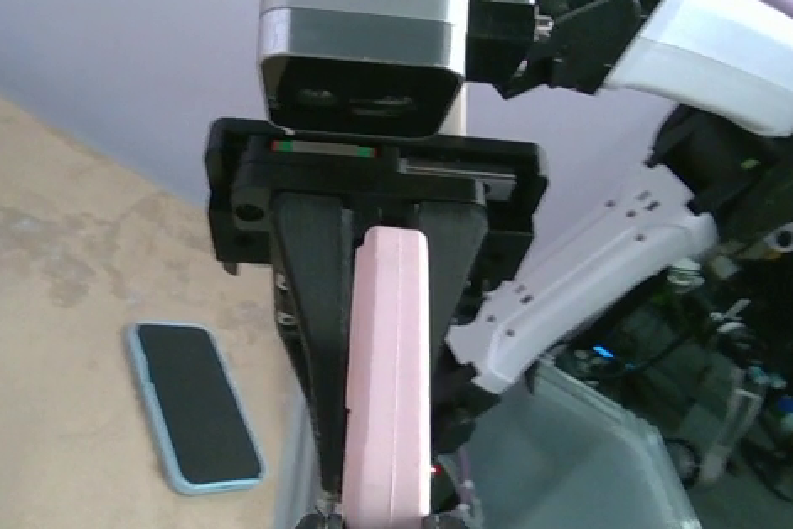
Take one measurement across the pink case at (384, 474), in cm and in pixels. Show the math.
Physical size ≈ 1.3 cm
Edge pixels: (343, 473), (429, 476)
Size in pixels = √((429 − 343)² + (476 − 473)²) = 86 px
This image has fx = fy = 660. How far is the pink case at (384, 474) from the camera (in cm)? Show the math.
Distance from the camera = focal length × physical size ÷ size in pixels = 660 × 1.3 ÷ 86 = 10.0 cm
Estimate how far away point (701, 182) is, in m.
0.426
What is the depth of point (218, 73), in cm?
68.4
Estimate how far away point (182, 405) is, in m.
0.490
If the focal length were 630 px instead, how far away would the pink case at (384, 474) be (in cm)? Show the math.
Distance from the camera = focal length × physical size ÷ size in pixels = 630 × 1.3 ÷ 86 = 9.5 cm
